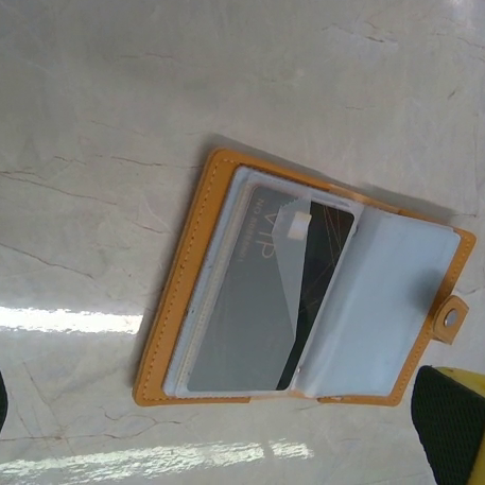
The card holder located at (307, 289) — how far ahead of the fingertips along the approach axis? About 80 millimetres.
can u tell if the card holder located at (307, 289) is left or right of gripper Right, no doubt.
